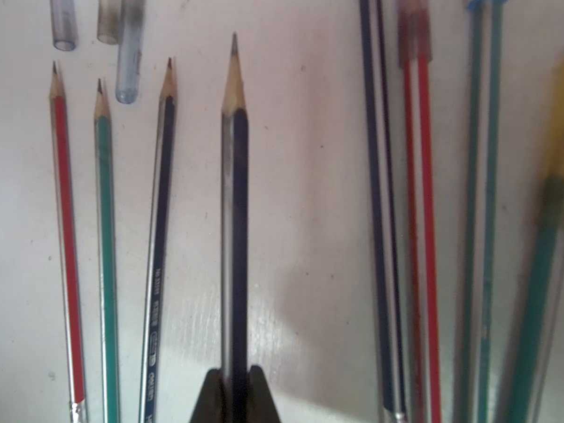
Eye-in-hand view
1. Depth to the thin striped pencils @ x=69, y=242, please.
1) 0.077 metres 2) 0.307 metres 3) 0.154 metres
3) 0.154 metres
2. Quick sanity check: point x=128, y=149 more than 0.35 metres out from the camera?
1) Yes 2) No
2) No
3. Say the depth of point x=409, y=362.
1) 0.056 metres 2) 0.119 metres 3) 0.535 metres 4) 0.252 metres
2) 0.119 metres
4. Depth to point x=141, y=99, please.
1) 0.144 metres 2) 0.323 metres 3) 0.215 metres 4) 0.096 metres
1) 0.144 metres
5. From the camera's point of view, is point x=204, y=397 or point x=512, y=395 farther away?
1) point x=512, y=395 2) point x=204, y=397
1) point x=512, y=395
